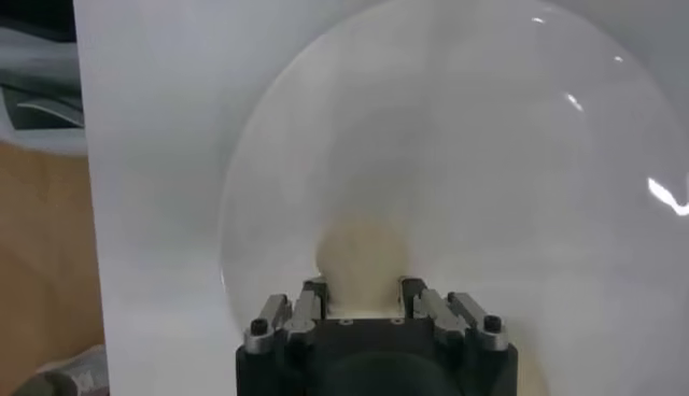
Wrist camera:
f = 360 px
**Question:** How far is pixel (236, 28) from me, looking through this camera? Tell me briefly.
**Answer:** Looks like 229 mm.

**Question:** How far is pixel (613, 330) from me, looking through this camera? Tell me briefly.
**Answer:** Looks like 252 mm.

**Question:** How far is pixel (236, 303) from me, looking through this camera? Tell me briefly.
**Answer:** Looks like 241 mm.

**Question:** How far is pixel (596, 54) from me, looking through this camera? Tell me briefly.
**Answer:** Looks like 226 mm.

